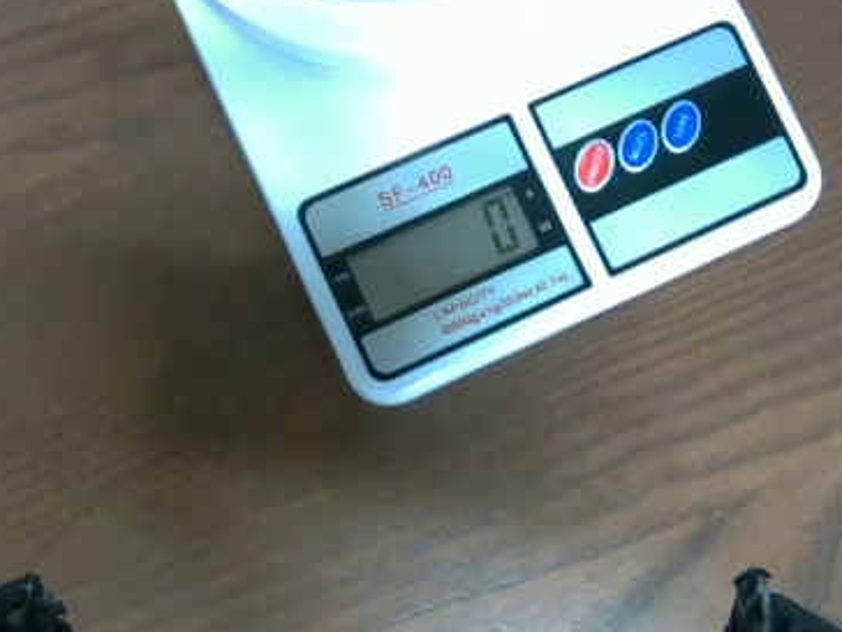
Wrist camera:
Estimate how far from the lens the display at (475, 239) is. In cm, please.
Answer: 21.2 cm
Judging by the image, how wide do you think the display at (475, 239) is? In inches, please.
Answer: 0.8 in
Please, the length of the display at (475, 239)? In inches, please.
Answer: 2.0 in
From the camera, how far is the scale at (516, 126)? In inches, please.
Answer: 8.5 in
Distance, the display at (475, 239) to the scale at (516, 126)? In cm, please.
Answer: 3.6 cm
